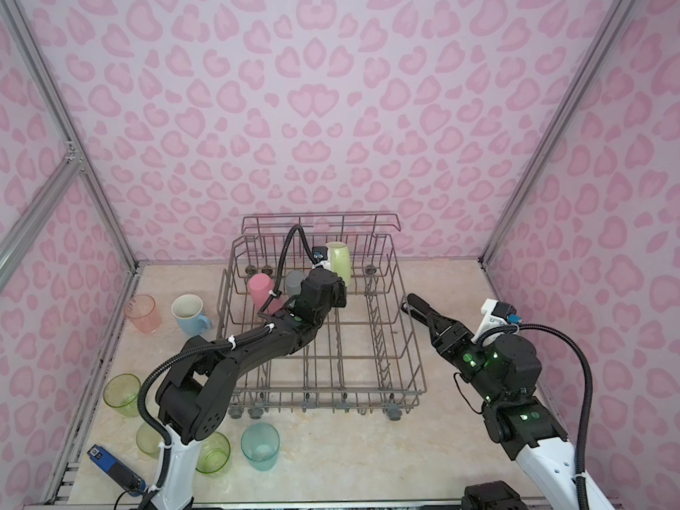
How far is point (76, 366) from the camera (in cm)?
97.6
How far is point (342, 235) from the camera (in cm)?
107.0
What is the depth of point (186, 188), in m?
1.061
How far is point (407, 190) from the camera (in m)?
1.071
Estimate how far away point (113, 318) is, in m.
1.145
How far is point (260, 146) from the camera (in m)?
0.966
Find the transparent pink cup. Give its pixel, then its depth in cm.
(147, 314), 99.1 cm
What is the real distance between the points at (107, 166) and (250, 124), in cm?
40.3
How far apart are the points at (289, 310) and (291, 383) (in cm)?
27.6
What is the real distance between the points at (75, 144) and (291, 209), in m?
0.582
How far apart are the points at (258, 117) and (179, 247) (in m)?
0.508
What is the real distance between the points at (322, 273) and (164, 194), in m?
0.590
